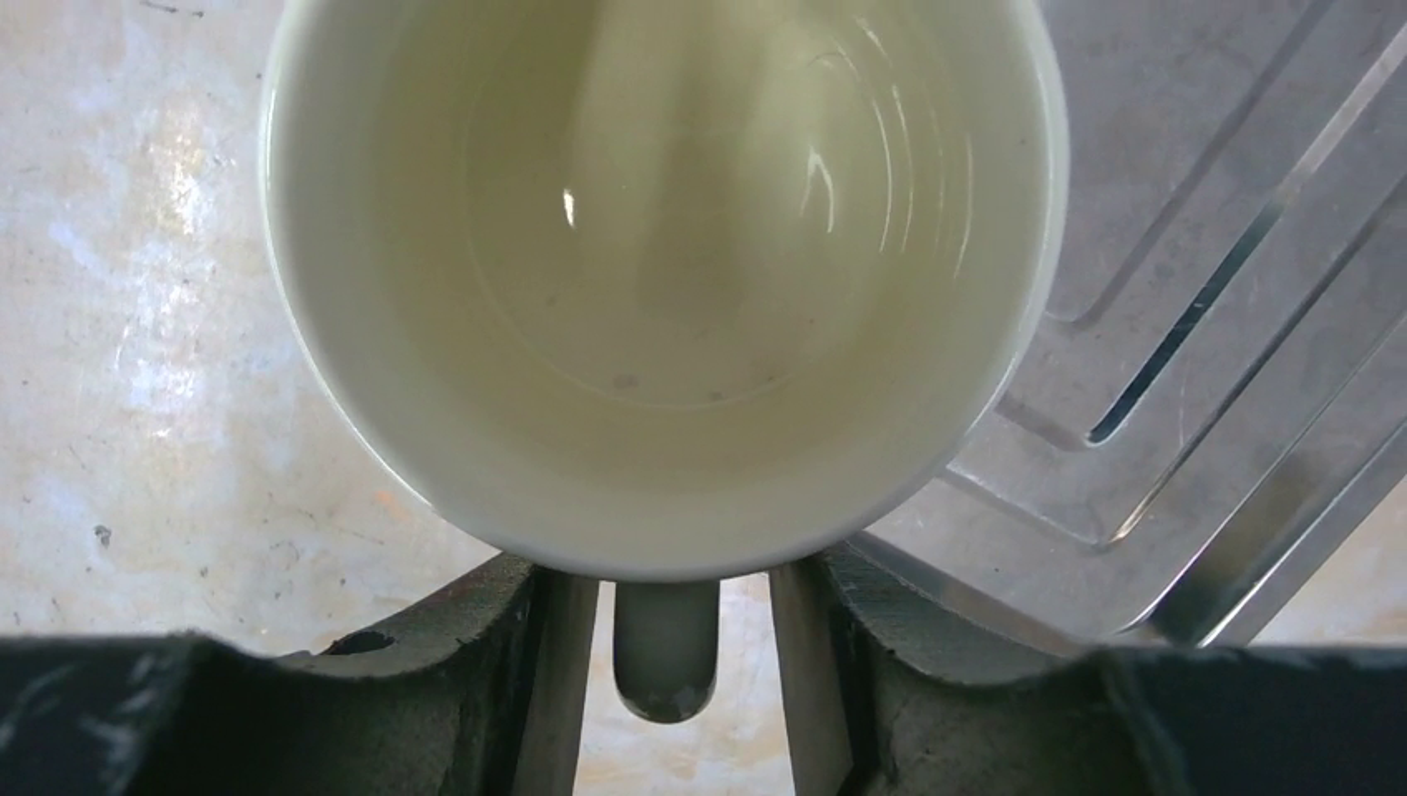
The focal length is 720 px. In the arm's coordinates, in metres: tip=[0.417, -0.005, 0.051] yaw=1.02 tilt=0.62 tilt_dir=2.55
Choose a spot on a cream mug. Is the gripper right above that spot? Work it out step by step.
Cream mug: pixel (661, 224)
Going straight down, the gripper lands at: (685, 501)
Error right in the image ≈ -0.004 m
Error up in the image ≈ 0.056 m
Image right, in the arm's axes = (cos(yaw), sin(yaw)) = (cos(1.02), sin(1.02)) = (0.523, 0.852)
Image up, in the arm's axes = (-sin(yaw), cos(yaw)) = (-0.852, 0.523)
Move = error right * image right + error up * image up = -0.004 * (0.523, 0.852) + 0.056 * (-0.852, 0.523) = (-0.050, 0.026) m
Goal = tip + move = (0.417, -0.005) + (-0.050, 0.026) = (0.367, 0.021) m
Distance to move = sqrt((-0.050)^2 + 0.026^2) = 0.056 m
Lined up (within 0.02 m)? 0.056 >= 0.02, so no
